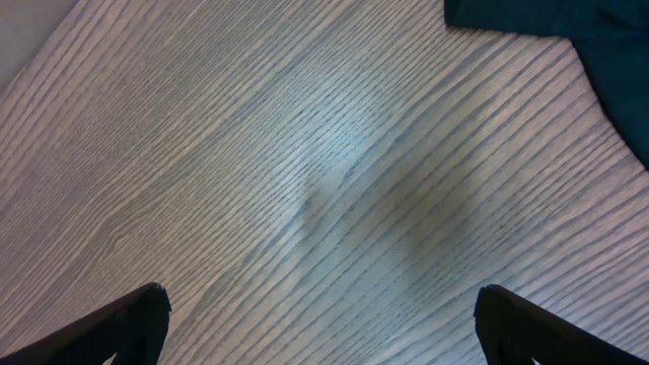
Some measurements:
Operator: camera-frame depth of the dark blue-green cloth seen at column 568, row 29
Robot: About 21.3 cm.
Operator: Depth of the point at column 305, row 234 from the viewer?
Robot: About 25.5 cm.
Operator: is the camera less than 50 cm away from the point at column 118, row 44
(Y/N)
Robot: Y.
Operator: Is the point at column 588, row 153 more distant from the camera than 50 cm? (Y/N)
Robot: N.
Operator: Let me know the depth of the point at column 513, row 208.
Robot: About 22.9 cm.
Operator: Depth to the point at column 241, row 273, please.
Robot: About 26.6 cm.
